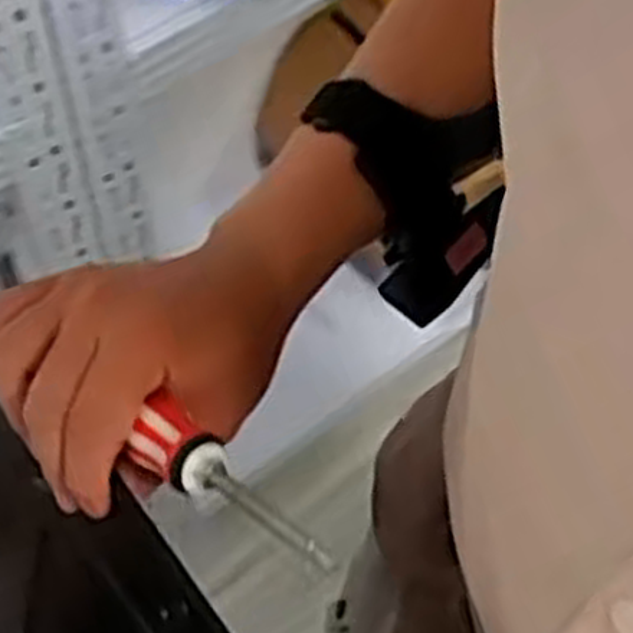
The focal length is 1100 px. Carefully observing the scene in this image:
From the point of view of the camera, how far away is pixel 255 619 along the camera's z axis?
1473 millimetres

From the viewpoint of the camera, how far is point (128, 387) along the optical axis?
0.415 metres

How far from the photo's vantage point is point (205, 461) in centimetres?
39.6

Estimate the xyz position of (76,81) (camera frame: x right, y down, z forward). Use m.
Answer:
(-0.160, -0.157, 0.741)

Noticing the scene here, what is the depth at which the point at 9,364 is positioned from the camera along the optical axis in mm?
431

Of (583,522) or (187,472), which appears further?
(187,472)

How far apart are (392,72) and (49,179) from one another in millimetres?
334

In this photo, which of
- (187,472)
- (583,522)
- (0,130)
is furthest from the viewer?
(0,130)

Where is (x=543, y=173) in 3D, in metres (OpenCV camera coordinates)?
(0.058, -0.036, 0.285)

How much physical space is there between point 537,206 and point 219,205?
55.29 inches

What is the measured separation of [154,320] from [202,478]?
65 mm

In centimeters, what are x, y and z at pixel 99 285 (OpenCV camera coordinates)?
(-8.4, -1.2, 42.7)

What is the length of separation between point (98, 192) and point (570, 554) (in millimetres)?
600

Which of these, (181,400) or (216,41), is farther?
(216,41)

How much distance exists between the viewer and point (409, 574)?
600 millimetres

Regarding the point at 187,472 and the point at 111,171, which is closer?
the point at 187,472

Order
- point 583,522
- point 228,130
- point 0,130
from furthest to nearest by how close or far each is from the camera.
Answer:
point 228,130, point 0,130, point 583,522

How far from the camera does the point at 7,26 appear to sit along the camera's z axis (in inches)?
26.51

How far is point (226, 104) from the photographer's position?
1545mm

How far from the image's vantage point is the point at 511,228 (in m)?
0.312

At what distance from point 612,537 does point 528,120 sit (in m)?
0.110

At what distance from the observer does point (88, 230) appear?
2.792 feet

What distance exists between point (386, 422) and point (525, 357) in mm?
1349
